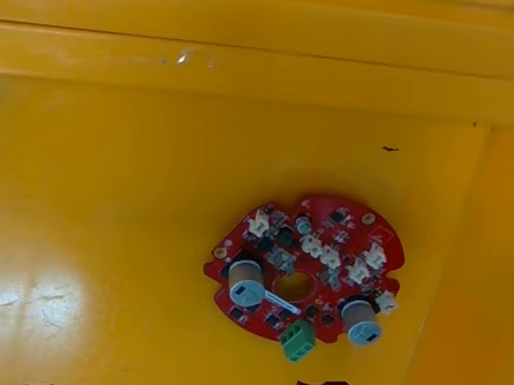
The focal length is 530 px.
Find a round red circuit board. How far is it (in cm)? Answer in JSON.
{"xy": [341, 249], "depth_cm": 24.5}
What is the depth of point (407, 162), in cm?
24.6
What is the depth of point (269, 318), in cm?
26.9
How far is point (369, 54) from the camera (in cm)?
16.0
